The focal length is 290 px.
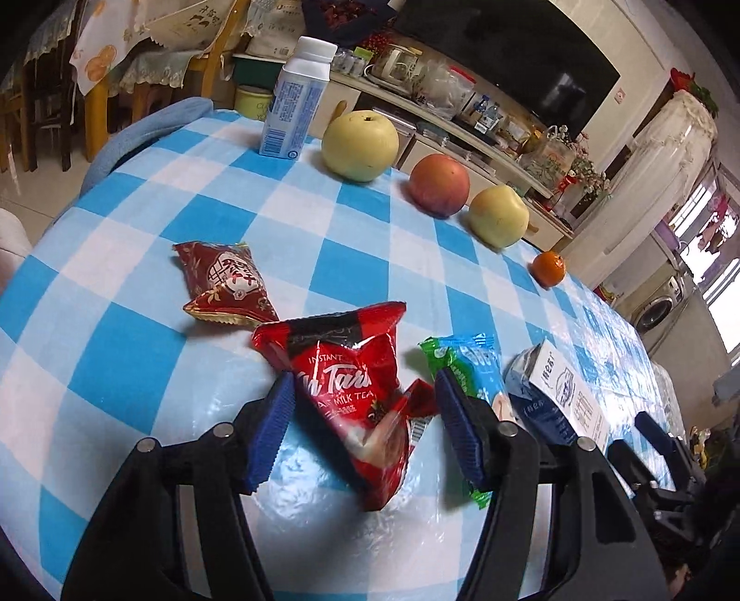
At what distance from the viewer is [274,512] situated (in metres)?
0.094

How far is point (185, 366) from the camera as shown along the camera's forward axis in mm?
115

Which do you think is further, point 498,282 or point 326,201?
point 498,282

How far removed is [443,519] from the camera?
0.118 m

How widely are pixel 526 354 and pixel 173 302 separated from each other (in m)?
0.253

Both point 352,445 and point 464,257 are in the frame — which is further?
point 464,257

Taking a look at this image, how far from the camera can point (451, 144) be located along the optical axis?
1155 mm

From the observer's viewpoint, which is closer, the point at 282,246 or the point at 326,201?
the point at 282,246

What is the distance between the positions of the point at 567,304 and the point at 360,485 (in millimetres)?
408

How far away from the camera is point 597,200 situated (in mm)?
1287

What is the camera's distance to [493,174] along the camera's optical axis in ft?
3.992

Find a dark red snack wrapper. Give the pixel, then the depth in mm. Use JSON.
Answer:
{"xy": [222, 285], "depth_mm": 125}

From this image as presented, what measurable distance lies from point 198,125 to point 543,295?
1.631 ft

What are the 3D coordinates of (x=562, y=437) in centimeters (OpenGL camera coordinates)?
(15.2, -10.5, -16.2)

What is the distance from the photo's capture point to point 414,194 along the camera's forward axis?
1.024 feet

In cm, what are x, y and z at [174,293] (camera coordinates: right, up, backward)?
(-10.8, 0.5, -13.3)

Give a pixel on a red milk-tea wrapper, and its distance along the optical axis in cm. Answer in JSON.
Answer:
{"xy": [352, 398], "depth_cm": 11.7}

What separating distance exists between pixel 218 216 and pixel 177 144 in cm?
14.1

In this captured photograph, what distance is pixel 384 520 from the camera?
0.356 feet
